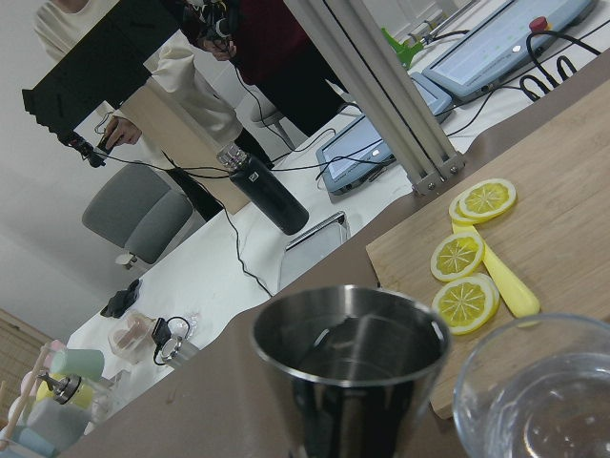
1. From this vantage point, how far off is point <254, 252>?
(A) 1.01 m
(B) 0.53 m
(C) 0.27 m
(A)
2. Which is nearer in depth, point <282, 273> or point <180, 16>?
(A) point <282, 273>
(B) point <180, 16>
(A)
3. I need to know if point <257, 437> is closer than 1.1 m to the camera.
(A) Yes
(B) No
(A)
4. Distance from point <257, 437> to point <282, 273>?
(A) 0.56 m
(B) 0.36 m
(B)
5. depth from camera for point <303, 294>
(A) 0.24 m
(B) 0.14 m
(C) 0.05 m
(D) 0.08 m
(A)
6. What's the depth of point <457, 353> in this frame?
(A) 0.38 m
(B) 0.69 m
(A)
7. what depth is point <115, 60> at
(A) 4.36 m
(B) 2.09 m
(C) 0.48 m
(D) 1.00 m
(D)
